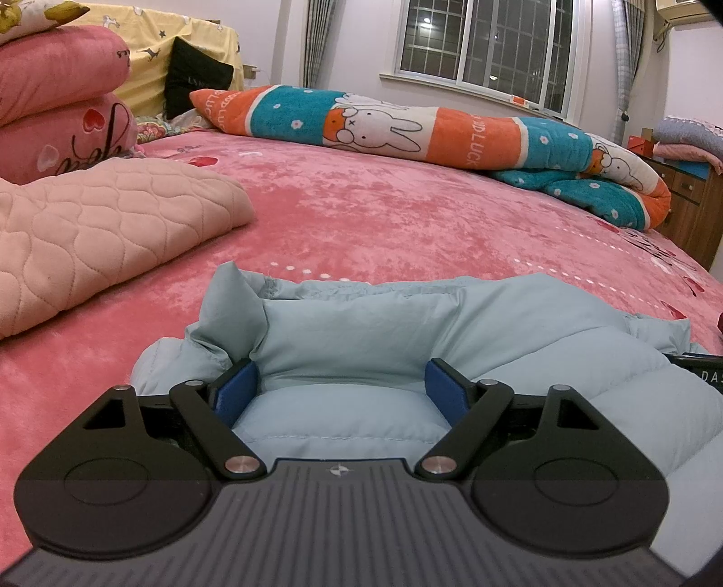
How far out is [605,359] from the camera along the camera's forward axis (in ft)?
0.348

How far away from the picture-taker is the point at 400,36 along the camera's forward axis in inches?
69.11

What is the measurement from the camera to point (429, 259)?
305 millimetres

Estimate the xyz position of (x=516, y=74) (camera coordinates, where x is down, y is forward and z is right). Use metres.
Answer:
(-1.459, 1.718, 1.199)

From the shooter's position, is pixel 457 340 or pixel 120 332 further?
pixel 120 332

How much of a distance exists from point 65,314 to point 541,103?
256.1cm

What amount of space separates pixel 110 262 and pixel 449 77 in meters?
2.396

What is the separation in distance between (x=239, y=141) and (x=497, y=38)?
2069mm

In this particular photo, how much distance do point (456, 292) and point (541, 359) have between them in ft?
0.170

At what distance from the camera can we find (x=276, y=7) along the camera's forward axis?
1.608m

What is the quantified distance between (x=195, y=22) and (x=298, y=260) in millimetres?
1451

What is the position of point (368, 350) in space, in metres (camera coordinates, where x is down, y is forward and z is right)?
(0.026, 0.136, 0.011)

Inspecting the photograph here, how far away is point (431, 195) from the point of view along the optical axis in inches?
18.39

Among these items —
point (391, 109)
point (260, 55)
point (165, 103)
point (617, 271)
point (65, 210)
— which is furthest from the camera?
point (260, 55)

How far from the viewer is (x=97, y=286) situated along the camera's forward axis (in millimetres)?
186

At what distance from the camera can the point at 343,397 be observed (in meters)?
0.120

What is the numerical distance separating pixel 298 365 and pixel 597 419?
110 millimetres

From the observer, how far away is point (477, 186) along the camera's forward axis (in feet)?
1.868

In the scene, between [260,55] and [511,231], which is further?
[260,55]

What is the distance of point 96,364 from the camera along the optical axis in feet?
0.475

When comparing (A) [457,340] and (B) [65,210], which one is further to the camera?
(B) [65,210]

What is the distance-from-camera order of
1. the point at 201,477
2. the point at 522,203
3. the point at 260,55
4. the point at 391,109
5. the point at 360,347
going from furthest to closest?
the point at 260,55 > the point at 391,109 > the point at 522,203 > the point at 360,347 > the point at 201,477

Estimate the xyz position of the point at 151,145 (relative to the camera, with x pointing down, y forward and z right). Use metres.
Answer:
(-0.347, 0.670, -0.468)
